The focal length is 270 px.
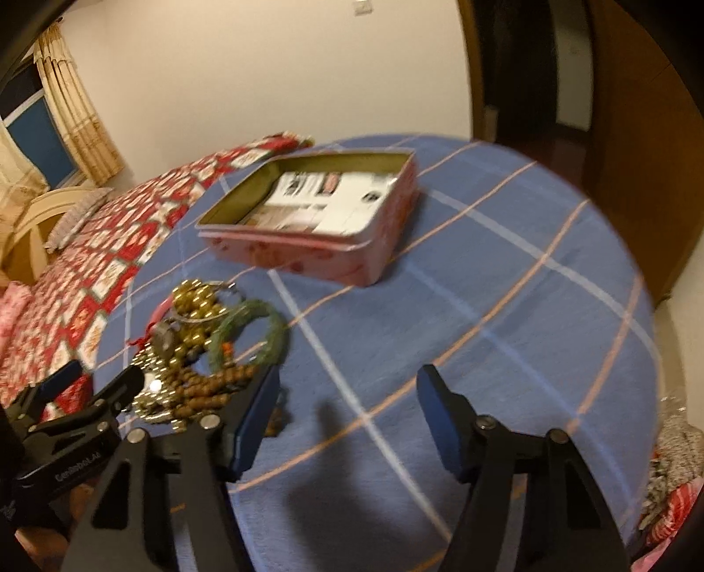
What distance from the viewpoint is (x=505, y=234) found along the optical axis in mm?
197

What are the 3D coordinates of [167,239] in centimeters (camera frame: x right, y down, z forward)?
(-26.1, -9.1, 33.1)

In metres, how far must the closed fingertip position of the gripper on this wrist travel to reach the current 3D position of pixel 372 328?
0.053

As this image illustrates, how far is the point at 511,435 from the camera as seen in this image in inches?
2.51

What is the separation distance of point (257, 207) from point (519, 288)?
0.305 meters

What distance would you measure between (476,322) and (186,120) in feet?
7.196

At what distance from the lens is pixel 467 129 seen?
3.460ft

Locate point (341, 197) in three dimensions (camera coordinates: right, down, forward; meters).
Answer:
(-0.003, -0.116, 0.288)

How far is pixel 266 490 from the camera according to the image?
12.0cm

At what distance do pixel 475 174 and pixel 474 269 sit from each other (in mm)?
151

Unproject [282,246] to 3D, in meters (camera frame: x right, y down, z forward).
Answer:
(-0.048, -0.042, 0.203)

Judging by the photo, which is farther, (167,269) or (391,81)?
(391,81)

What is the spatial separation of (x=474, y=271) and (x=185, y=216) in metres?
0.405

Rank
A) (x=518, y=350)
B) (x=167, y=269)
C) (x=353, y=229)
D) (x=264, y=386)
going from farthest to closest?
1. (x=167, y=269)
2. (x=353, y=229)
3. (x=518, y=350)
4. (x=264, y=386)

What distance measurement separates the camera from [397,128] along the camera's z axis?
1.190m

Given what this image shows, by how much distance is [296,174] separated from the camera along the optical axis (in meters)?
0.328

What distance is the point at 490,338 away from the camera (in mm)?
147

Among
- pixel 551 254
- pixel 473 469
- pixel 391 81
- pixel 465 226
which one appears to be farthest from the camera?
pixel 391 81

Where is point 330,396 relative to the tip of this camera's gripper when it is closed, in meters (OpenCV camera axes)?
(-0.009, 0.020, 0.024)

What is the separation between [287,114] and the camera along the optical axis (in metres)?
1.274

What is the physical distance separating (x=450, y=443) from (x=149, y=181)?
1293 millimetres

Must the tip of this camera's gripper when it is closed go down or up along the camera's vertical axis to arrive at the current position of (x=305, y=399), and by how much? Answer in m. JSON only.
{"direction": "down", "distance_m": 0.023}

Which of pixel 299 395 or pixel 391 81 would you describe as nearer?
pixel 299 395

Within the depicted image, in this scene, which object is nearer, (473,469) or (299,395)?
(473,469)

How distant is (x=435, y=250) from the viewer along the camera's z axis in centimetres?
20.6

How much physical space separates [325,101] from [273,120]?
368 mm

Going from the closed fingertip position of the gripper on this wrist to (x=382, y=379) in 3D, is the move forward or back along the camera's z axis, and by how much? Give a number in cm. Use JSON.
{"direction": "forward", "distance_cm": 2.2}
